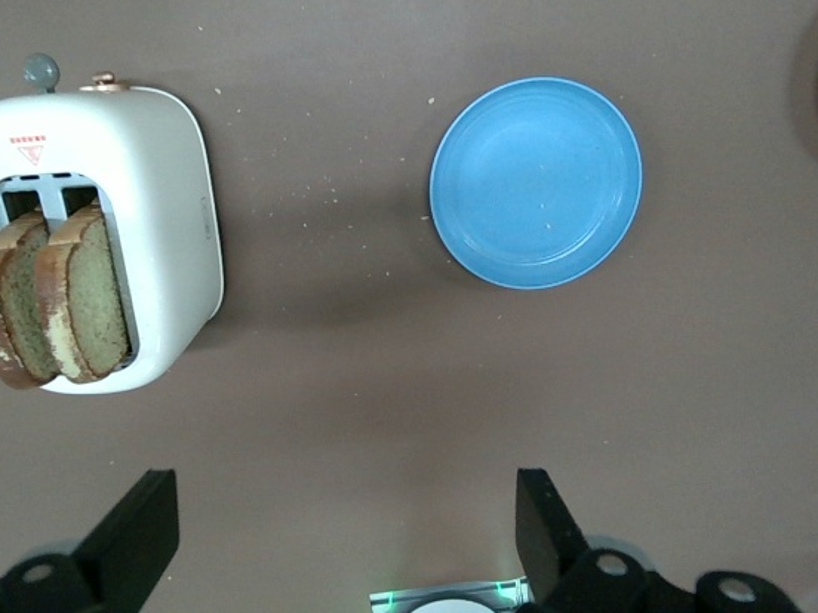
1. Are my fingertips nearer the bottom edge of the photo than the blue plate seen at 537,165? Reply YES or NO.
YES.
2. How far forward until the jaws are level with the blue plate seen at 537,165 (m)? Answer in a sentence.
The approach-axis offset between the TCP and the blue plate seen at 537,165 is 0.393 metres.
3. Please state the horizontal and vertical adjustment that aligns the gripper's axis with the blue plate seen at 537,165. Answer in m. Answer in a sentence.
In the gripper's frame, pointing the fingers straight at the blue plate seen at 537,165 calls for a shift of 0.153 metres right and 0.122 metres up.
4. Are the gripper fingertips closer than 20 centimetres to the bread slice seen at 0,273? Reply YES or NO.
NO
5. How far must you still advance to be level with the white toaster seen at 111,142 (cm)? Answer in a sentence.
In the gripper's forward direction, the gap from the tips to the white toaster seen at 111,142 measures 22.9 centimetres.
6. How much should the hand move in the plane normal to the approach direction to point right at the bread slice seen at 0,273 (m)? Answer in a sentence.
The sideways and vertical offset from the gripper's axis to the bread slice seen at 0,273 is 0.225 metres left and 0.040 metres up.
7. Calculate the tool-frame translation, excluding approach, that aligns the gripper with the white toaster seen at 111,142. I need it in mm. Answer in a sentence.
In the gripper's frame, pointing the fingers straight at the white toaster seen at 111,142 calls for a shift of 173 millimetres left and 123 millimetres up.
